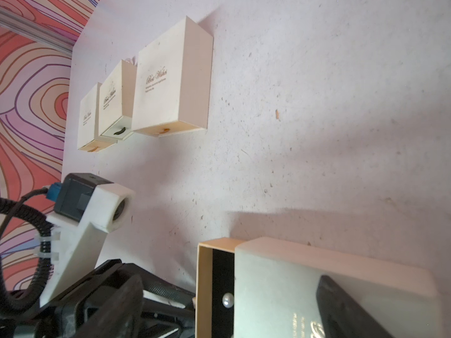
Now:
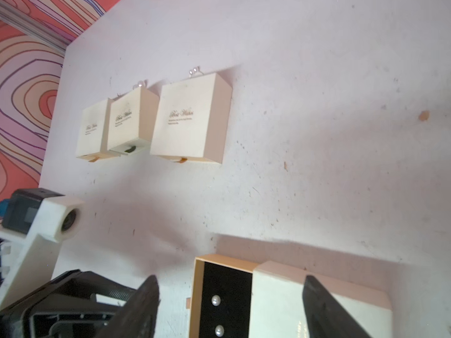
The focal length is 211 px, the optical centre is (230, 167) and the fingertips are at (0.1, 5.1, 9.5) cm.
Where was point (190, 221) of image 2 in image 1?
[180, 200]
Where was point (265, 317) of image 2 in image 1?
[252, 308]
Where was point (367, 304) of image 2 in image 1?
[397, 289]
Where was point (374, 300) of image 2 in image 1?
[408, 282]
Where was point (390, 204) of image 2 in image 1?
[428, 137]
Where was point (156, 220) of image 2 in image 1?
[150, 204]
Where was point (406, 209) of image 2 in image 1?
out of view
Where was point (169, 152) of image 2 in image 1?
[147, 124]
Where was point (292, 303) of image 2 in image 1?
[284, 289]
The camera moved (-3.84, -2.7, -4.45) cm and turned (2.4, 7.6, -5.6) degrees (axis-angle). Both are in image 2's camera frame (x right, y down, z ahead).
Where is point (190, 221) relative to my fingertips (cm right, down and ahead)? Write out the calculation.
Same point in image 1: (180, 200)
Lens distortion: small
Corrected for the turn = (180, 200) rotated by (-2.4, -7.6, 5.6) degrees = (145, 204)
Disparity in x = 145 - 190 = -45 px
Pixels from centre = 145 - 230 = -85 px
Depth = (focal length * move right - pixels from centre * move ahead) / disparity = (211 * (-3.84) - (-85) * (-4.45)) / (-45) = (-810.24 - 378.25) / (-45) = -1188.49 / (-45) = 26.4 cm
Right of the camera: about -4.9 cm
Down from the camera: about 6.3 cm
Offset = (right, down, depth) - fingertips = (-4.9, 6.3, 26.4) - (0.1, 5.1, 9.5) = (-5.0, 1.2, 16.9) cm
Is that point where the fingertips would close? no
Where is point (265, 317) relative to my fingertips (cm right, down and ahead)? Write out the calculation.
Same point in image 1: (252, 308)
Lens distortion: small
Corrected for the turn = (252, 308) rotated by (-2.4, -7.6, 5.6) degrees = (210, 321)
Disparity in x = 210 - 265 = -55 px
Pixels from centre = 210 - 230 = -20 px
Depth = (focal length * move right - pixels from centre * move ahead) / disparity = (211 * (-3.84) - (-20) * (-4.45)) / (-55) = (-810.24 - 89) / (-55) = -899.24 / (-55) = 16.3 cm
Right of the camera: about 2.7 cm
Down from the camera: about 10.8 cm
Offset = (right, down, depth) - fingertips = (2.7, 10.8, 16.3) - (0.1, 5.1, 9.5) = (2.6, 5.7, 6.8) cm
Is that point where the fingertips would close? no
